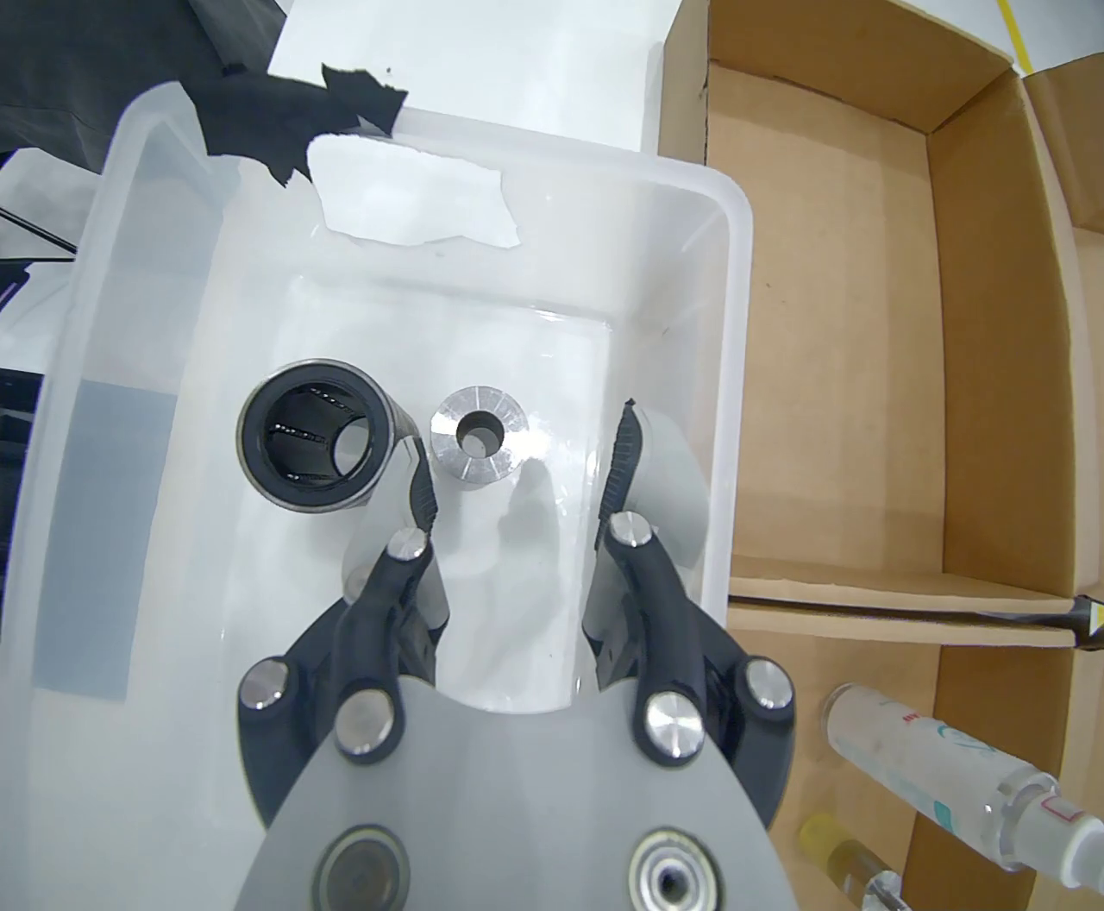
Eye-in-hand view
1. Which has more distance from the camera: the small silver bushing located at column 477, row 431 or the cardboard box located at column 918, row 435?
The cardboard box is further away.
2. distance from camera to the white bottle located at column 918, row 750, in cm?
It's 16.1cm away.
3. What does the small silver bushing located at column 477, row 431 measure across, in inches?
1.5in or so.
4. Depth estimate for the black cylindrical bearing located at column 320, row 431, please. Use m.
It's about 0.175m away.
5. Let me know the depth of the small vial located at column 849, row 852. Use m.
I'd estimate 0.184m.
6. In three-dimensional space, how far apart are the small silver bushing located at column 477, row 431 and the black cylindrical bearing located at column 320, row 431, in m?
About 0.067m, straight-line.
